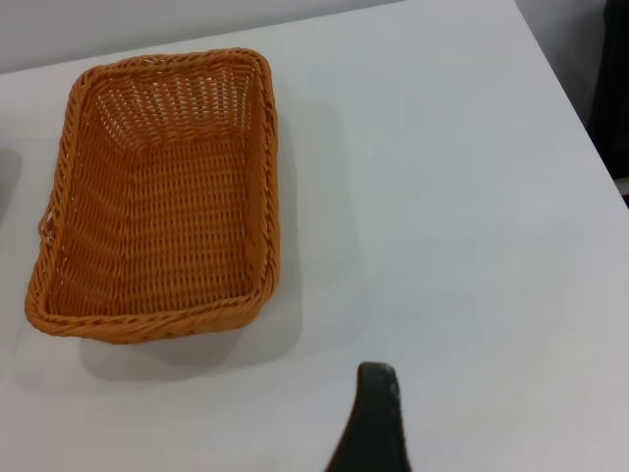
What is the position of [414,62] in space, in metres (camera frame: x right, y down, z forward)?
(0.117, -0.200, 0.671)

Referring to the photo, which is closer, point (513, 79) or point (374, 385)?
point (374, 385)

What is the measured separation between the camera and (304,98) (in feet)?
2.157

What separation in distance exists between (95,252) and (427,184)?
316mm

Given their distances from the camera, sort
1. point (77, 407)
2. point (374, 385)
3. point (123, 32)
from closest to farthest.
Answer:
point (374, 385)
point (77, 407)
point (123, 32)

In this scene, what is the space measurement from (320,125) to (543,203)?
9.27 inches

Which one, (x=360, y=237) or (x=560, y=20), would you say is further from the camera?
(x=560, y=20)

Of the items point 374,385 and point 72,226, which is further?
point 72,226

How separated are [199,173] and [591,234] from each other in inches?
14.83

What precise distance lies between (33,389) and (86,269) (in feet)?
0.354

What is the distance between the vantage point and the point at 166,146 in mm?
640

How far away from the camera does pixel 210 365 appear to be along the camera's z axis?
19.77 inches

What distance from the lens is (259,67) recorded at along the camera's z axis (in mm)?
582

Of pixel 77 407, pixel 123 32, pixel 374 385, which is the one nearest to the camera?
pixel 374 385

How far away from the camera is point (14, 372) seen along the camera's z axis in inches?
20.32

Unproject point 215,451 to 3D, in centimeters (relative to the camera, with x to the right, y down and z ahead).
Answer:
(-7.2, 16.2, 46.4)

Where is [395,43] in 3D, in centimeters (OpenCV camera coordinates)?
(9.9, -22.7, 69.0)

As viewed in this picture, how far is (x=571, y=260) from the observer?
0.521 meters

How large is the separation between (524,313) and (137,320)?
310 mm

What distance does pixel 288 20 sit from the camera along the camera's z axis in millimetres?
761

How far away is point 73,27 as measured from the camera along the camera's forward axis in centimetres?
73.2

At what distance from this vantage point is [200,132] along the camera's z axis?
0.644 m

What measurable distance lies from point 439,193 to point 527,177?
84 mm
